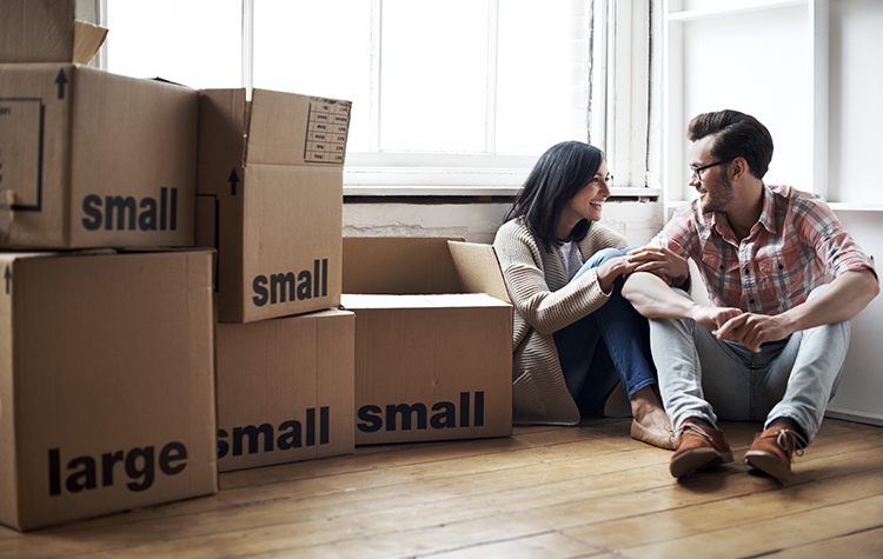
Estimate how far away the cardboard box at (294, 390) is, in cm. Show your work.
Opposite edges: (287, 317), (287, 463)
True size ≈ 31.1 cm
Apparent size = 463 − 317 = 146 px
Focal length ≈ 880 px
Distance = focal length × true size ÷ apparent size = 880 × 31.1 ÷ 146 = 187.5 cm
